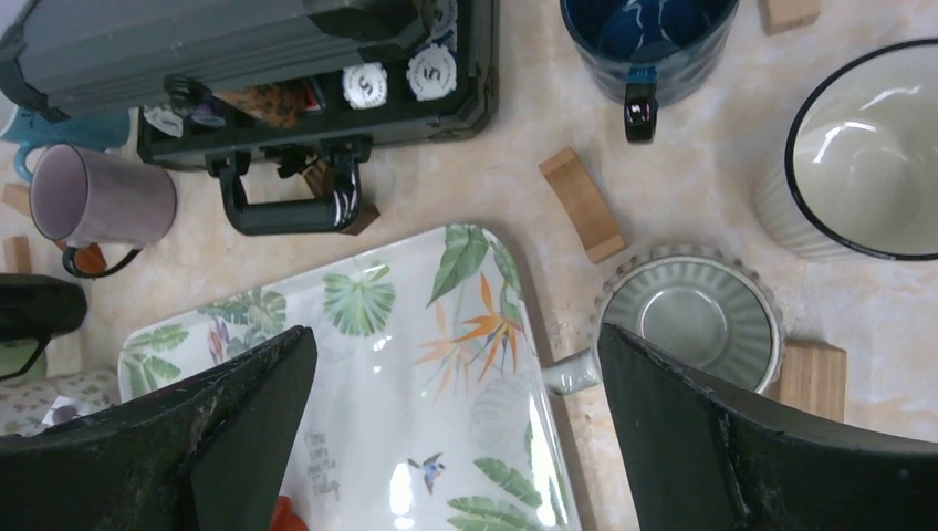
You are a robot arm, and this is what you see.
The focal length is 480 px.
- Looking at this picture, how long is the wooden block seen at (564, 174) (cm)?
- 7.6 cm.
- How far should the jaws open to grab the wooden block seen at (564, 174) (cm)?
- 2.4 cm.
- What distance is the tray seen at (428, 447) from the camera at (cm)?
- 36.9 cm.
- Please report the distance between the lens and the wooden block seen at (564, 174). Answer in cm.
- 32.2 cm.
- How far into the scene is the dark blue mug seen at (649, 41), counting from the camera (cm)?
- 31.6 cm.
